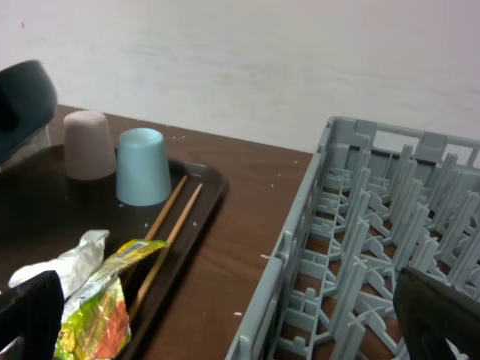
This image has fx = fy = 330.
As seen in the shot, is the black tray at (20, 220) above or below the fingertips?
above
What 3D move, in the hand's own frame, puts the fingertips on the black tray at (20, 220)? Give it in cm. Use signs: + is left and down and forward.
(24.8, 13.1, 25.1)
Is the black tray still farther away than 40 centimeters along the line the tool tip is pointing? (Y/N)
N
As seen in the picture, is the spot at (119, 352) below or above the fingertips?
below
